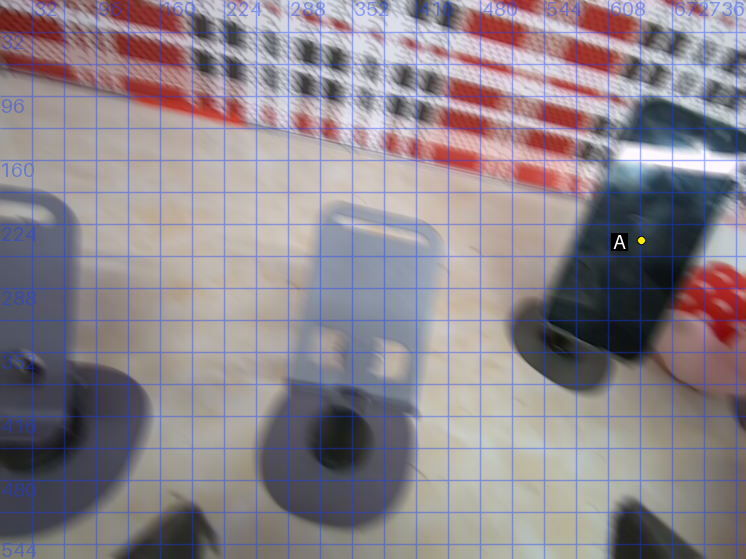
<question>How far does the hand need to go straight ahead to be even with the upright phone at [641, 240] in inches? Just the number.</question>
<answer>7.5</answer>
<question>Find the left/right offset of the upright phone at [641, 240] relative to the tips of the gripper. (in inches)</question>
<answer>5.9 right</answer>
